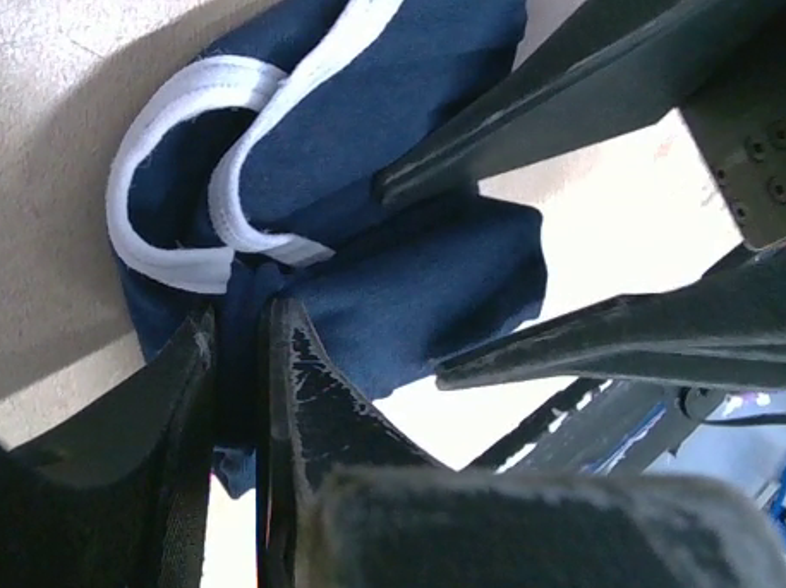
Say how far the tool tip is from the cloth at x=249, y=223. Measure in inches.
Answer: 0.7 in
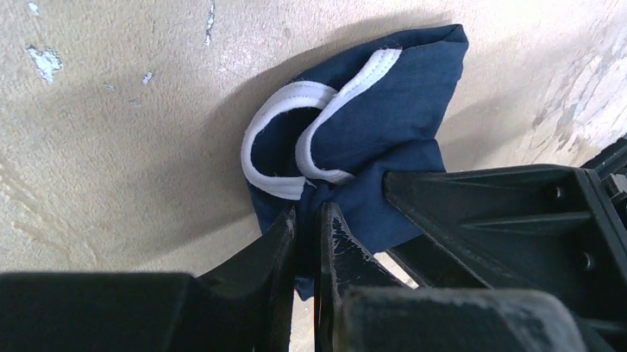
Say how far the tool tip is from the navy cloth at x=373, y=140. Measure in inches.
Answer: 1.5 in
